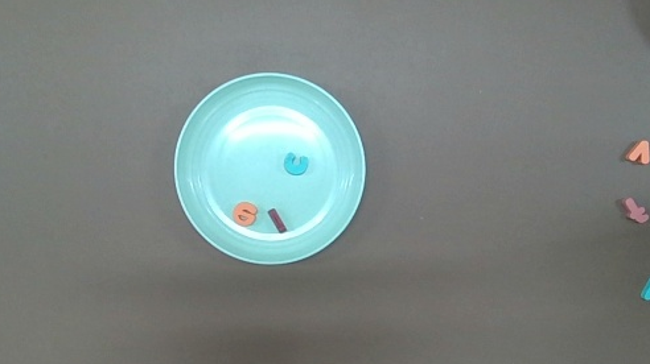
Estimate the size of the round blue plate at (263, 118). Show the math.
Actual size ≈ 19.8 cm
Edges: (202, 101), (337, 236)
Size in the image = √((337 - 202)² + (236 - 101)²) = 191 px
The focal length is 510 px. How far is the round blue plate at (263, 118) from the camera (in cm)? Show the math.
Distance from the camera = focal length · actual size / size in the image = 510 · 19.8 / 191 = 52.9 cm
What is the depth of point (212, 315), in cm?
57.5
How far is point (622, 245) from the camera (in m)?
0.57
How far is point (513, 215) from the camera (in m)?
0.56
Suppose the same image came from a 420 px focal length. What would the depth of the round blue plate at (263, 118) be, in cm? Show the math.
Distance from the camera = focal length · actual size / size in the image = 420 · 19.8 / 191 = 43.5 cm
